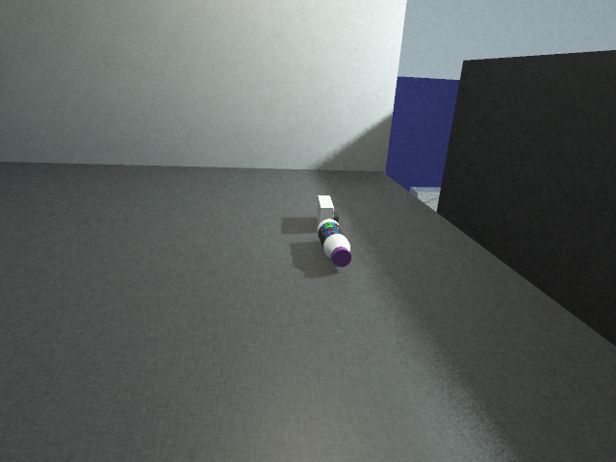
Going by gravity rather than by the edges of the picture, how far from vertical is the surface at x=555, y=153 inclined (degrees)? Approximately 0°.
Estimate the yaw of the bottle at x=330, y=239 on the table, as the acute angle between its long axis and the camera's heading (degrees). Approximately 8°.
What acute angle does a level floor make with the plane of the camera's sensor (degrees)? Approximately 69°.
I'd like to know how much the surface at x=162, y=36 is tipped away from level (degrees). Approximately 90°.
